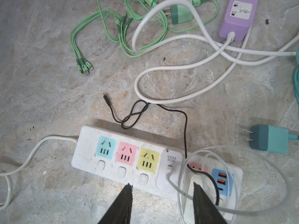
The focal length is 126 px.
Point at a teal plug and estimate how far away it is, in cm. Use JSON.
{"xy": [269, 139], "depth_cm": 20.7}
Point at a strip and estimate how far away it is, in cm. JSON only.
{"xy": [90, 155], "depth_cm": 23.8}
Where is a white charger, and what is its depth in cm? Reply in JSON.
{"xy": [170, 168], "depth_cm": 16.6}
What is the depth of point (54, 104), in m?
0.30
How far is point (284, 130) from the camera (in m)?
0.21
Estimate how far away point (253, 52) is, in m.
0.24
